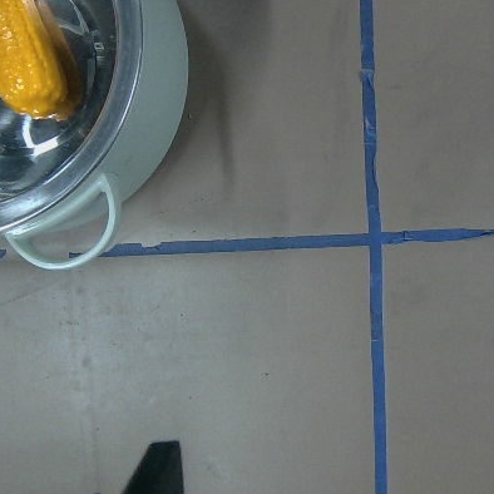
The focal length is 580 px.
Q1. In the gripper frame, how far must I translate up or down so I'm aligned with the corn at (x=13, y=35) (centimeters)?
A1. Up by 17.0 centimeters.

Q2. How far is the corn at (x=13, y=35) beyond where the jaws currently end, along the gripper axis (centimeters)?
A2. About 22.6 centimeters.

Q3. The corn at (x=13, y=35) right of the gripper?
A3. No.

